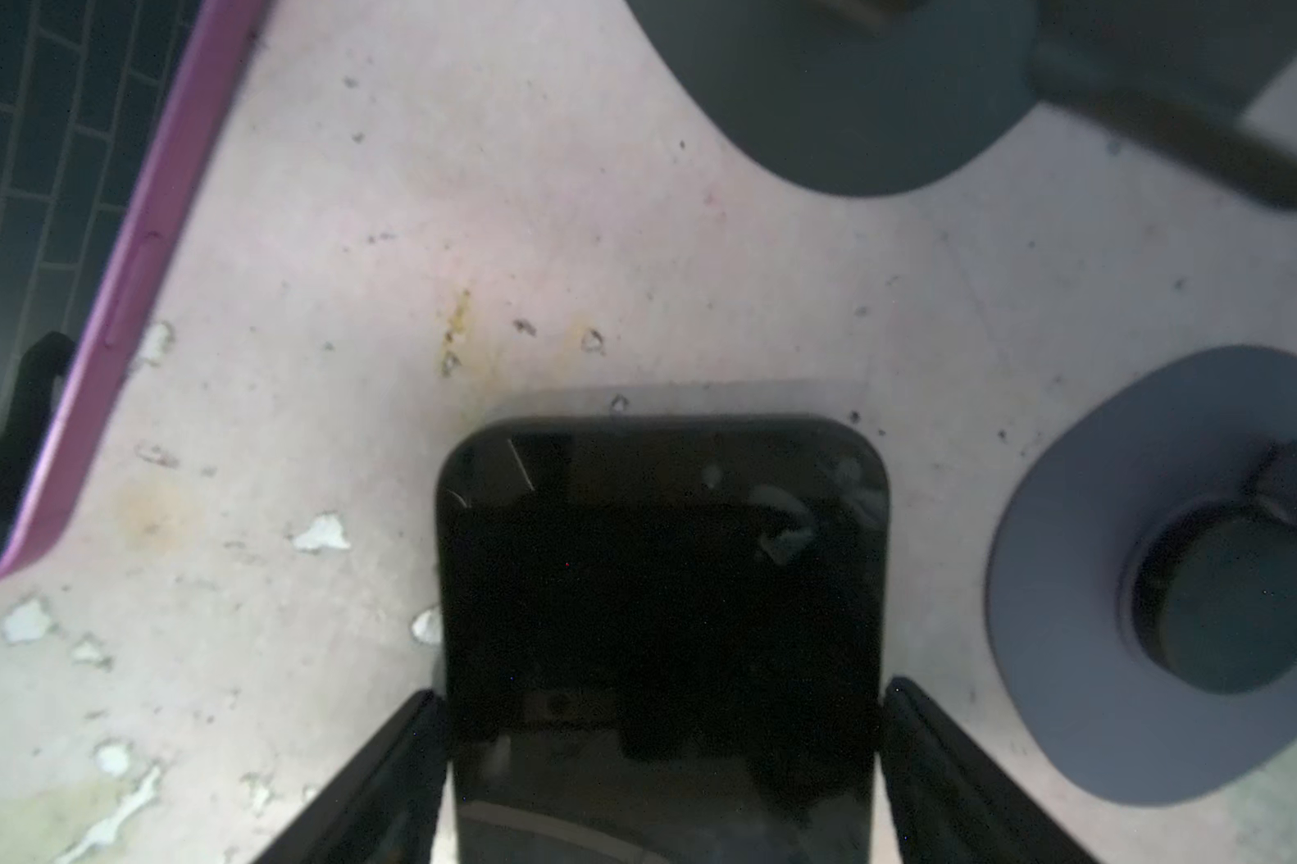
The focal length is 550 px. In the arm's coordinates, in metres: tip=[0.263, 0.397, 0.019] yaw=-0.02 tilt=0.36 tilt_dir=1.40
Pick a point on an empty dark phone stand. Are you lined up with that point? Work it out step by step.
Empty dark phone stand: at (835, 67)
Going straight down, the gripper lands at: (649, 710)
Offset right in the picture ≈ 0.030 m
Offset up in the picture ≈ 0.100 m
Picture right, in the arm's axes = (cos(yaw), sin(yaw)) = (cos(-0.02), sin(-0.02)) = (1.000, -0.020)
Picture up, in the arm's axes = (-sin(yaw), cos(yaw)) = (0.020, 1.000)
Move = offset right × picture right + offset up × picture up = 0.030 × (1.000, -0.020) + 0.100 × (0.020, 1.000) = (0.032, 0.099) m
Goal = tip + move = (0.263, 0.397) + (0.032, 0.099) = (0.295, 0.496) m
Length of the move = √(0.032² + 0.099²) = 0.104 m
Lined up (within 0.02 m)? 0.104 ≥ 0.02, so no
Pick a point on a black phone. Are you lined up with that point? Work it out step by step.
Black phone: at (662, 604)
Going straight down, the gripper lands at: (649, 710)
Offset right in the picture ≈ 0.003 m
Offset up in the picture ≈ 0.019 m
Picture right, in the arm's axes = (cos(yaw), sin(yaw)) = (cos(-0.02), sin(-0.02)) = (1.000, -0.020)
Picture up, in the arm's axes = (-sin(yaw), cos(yaw)) = (0.020, 1.000)
Move = offset right × picture right + offset up × picture up = 0.003 × (1.000, -0.020) + 0.019 × (0.020, 1.000) = (0.003, 0.019) m
Goal = tip + move = (0.263, 0.397) + (0.003, 0.019) = (0.266, 0.416) m
Length of the move = √(0.003² + 0.019²) = 0.019 m
Lined up (within 0.02 m)? 0.019 < 0.02, so yes
